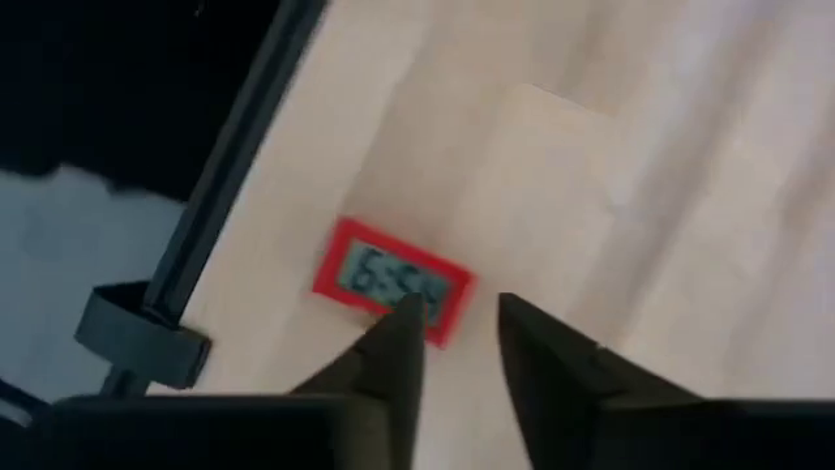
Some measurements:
**Question:** The red rectangle @ (392, 283) closer than 3 cm to the fingertips?
**Answer:** No.

